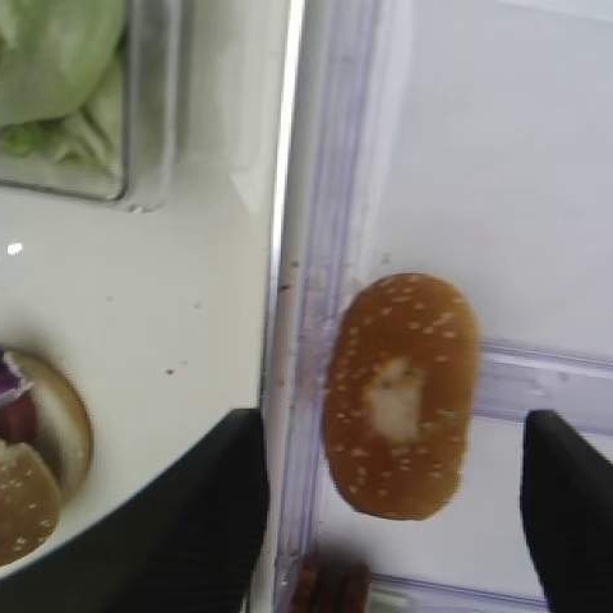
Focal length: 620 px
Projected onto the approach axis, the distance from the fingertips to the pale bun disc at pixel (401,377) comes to seventy-two millimetres.
